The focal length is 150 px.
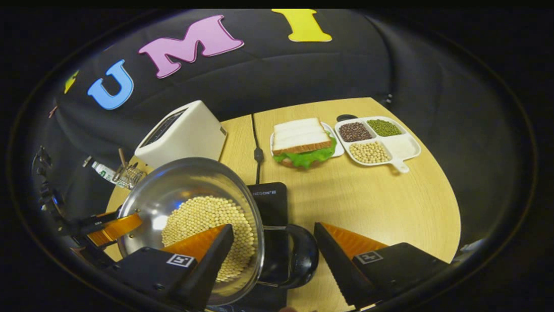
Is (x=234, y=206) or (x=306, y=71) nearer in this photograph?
(x=234, y=206)

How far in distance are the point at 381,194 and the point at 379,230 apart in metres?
0.063

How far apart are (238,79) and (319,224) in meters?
0.565

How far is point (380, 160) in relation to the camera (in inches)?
8.41

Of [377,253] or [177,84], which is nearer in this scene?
[377,253]

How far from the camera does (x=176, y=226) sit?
6.53 inches

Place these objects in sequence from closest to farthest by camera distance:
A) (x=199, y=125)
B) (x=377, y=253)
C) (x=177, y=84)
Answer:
(x=377, y=253)
(x=199, y=125)
(x=177, y=84)

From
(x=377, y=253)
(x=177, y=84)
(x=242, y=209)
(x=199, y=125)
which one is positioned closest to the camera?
(x=377, y=253)

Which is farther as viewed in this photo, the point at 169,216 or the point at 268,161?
the point at 268,161

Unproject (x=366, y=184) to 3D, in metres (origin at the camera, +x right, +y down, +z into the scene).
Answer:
(0.138, 0.044, 0.200)

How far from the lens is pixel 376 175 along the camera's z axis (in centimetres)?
20.3

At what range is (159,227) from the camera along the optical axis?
0.542ft

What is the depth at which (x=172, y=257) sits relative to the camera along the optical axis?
5.3cm

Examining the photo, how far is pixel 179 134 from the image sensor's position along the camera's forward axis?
22.7 centimetres

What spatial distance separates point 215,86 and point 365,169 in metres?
0.570

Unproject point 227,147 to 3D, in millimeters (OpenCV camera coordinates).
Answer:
(-120, -27, 361)

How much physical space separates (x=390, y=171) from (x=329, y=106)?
0.263 metres

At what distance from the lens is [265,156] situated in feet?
0.977

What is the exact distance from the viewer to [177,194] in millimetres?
201

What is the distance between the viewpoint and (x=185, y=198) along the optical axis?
0.200m

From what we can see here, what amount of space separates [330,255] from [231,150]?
1.033 feet

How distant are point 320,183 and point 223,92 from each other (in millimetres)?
513

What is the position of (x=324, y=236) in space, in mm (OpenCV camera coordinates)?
(41, 75, 106)
